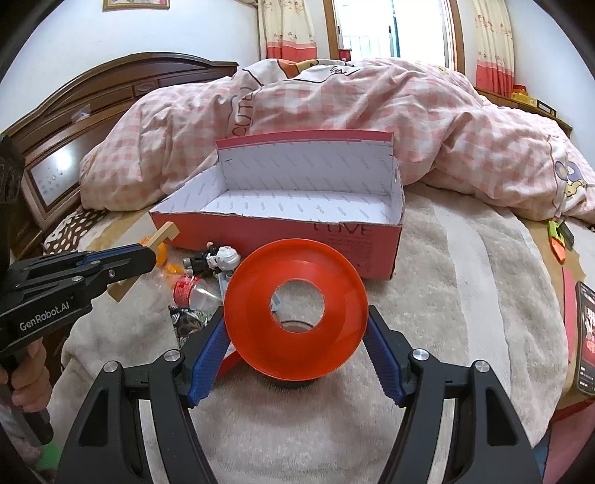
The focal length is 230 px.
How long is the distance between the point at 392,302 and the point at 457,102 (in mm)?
323

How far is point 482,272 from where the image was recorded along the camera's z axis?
17.5 cm

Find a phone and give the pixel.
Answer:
(588, 335)

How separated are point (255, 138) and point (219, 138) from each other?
0.339ft

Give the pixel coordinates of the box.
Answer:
(283, 235)

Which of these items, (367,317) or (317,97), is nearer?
(367,317)

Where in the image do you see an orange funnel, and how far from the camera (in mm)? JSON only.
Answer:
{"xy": [257, 335], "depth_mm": 99}

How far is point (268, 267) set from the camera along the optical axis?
0.111 meters

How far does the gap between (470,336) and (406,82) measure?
0.335m

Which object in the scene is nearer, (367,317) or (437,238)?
(367,317)

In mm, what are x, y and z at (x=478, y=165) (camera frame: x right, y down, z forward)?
(250, -117, 226)

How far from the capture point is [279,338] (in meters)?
0.098

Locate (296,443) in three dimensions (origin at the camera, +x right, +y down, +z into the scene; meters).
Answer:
(-0.001, 0.119, 0.104)

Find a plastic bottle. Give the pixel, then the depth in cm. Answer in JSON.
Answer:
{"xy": [193, 292], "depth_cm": 17.5}

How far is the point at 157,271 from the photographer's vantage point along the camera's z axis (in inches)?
9.48

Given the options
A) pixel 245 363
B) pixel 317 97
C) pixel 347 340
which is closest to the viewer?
pixel 347 340

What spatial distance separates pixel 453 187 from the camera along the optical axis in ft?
0.937

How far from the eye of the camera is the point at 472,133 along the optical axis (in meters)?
0.216

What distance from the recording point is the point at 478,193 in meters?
0.268

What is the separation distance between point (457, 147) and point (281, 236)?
267 millimetres

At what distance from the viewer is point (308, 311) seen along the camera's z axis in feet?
0.600

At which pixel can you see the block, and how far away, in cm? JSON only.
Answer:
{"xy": [166, 233], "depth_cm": 15.7}
